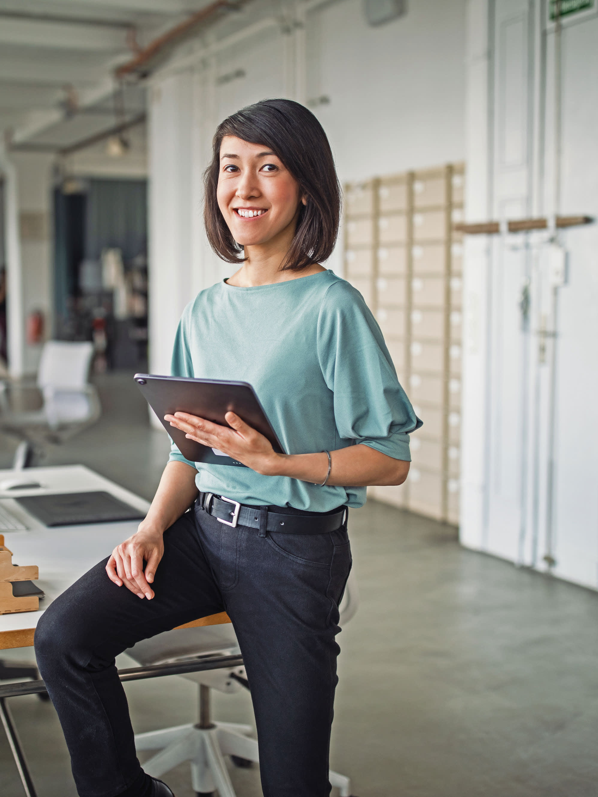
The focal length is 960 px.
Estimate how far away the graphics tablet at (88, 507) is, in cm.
235.0
